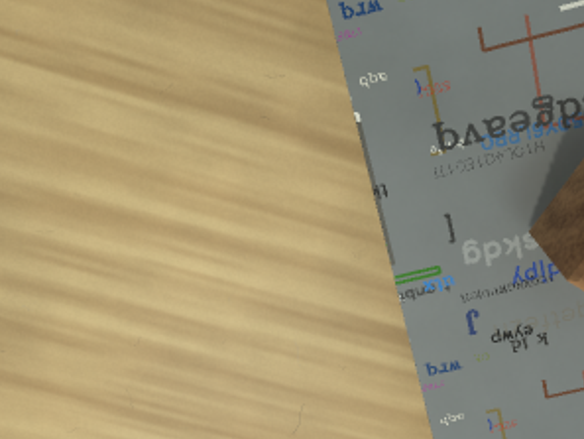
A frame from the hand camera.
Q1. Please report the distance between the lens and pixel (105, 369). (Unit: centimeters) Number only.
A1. 23.7

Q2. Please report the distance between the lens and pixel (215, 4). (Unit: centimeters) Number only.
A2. 20.1

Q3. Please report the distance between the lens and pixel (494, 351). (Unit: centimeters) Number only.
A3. 20.4

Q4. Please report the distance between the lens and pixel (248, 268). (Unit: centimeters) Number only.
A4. 22.5

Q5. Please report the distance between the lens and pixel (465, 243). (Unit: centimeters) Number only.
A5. 19.4

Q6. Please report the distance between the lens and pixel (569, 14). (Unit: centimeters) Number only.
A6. 17.6

